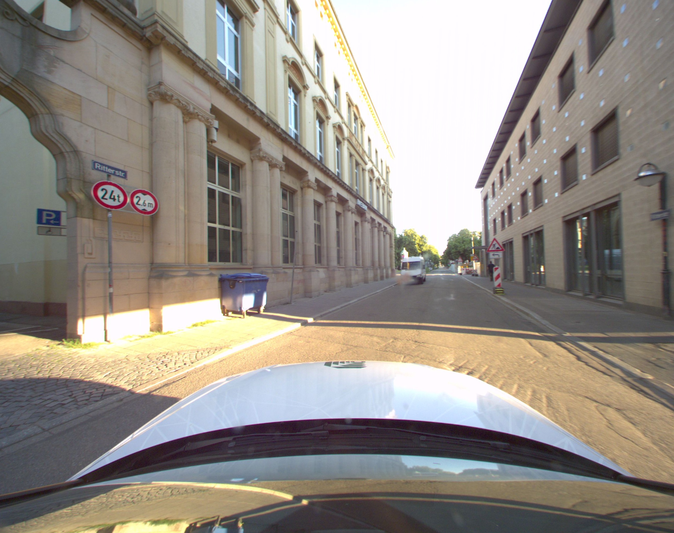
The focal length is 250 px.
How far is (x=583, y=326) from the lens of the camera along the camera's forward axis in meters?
6.00

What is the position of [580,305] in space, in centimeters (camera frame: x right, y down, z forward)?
(793, 131, 837)

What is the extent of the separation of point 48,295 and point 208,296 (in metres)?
5.58

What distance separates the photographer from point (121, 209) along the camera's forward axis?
5.50 m

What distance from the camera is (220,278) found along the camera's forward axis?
7940 mm

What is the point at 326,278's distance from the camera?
15.4 metres

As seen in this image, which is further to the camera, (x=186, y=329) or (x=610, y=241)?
(x=610, y=241)

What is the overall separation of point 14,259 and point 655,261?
778 inches

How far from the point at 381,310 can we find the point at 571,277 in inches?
346

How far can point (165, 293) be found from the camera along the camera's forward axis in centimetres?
601

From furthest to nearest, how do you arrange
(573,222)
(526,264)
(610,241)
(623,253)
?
(526,264) > (573,222) > (610,241) > (623,253)

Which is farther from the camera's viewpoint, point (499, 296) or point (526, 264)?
point (526, 264)

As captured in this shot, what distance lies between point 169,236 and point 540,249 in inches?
696

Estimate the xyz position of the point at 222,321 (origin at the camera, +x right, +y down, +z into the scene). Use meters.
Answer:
(-3.39, 1.59, 7.20)

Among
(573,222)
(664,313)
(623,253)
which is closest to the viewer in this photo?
(664,313)

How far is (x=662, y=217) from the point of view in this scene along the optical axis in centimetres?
592

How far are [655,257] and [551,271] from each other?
6.60m

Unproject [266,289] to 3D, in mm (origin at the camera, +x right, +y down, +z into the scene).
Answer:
(-2602, 839, 8745)

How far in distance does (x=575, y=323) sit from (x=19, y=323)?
15254 mm

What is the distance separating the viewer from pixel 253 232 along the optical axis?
31.9ft

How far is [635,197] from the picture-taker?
272 inches

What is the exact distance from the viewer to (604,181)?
823 cm

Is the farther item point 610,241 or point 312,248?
point 312,248
